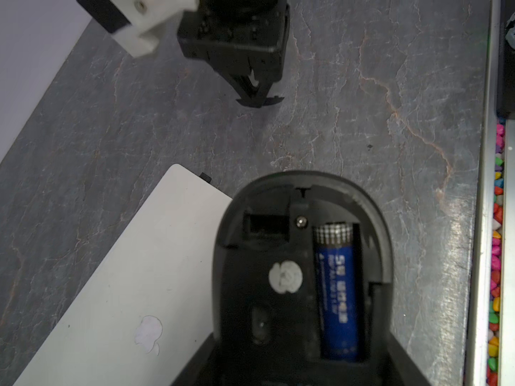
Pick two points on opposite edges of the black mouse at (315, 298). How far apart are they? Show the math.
Real size ~ 5.4 cm
Opposite edges: (212, 298), (392, 298)
Size in the image = 392 - 212 = 180 px
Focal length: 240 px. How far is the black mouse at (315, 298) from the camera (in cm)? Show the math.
Distance from the camera = focal length * real size / size in the image = 240 * 5.4 / 180 = 7.2 cm
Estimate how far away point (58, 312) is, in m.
0.29
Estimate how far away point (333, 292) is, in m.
0.07
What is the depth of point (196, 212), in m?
0.29
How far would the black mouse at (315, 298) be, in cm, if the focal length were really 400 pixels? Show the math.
Distance from the camera = focal length * real size / size in the image = 400 * 5.4 / 180 = 12.0 cm
